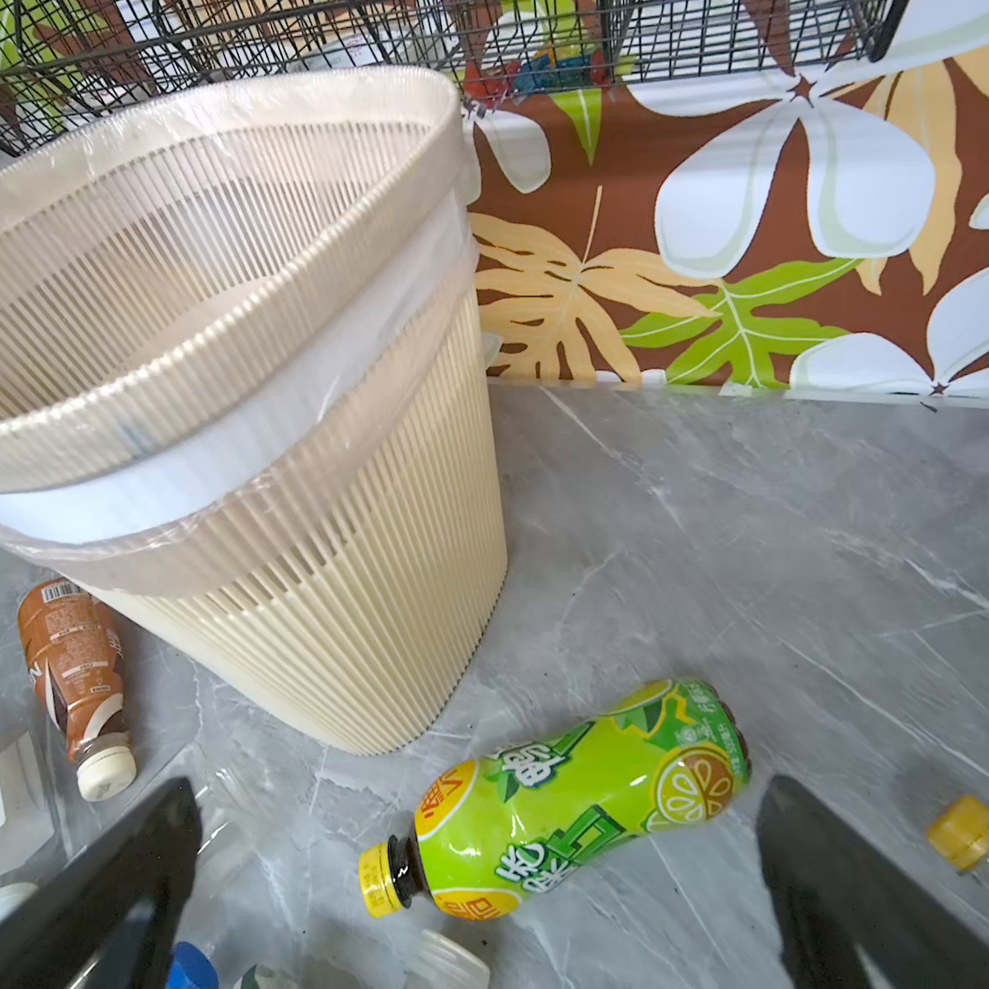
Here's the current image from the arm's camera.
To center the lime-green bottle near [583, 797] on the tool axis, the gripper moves 5.4 cm to the right and 16.2 cm down.
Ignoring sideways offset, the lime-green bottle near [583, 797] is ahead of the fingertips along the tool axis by 12.1 cm.
